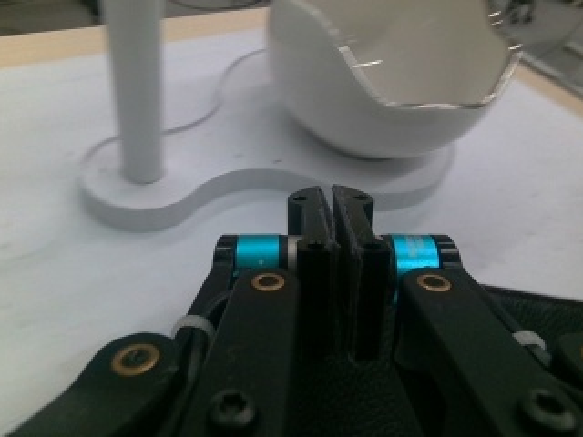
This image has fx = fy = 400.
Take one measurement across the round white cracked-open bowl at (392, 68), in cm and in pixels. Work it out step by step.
True size ≈ 12.4 cm
Edges: (274, 79), (509, 79)
Size in pixels = 509 - 274 = 235 px
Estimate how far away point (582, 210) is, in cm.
28.7
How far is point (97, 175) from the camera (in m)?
0.187
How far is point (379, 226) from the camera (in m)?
0.227
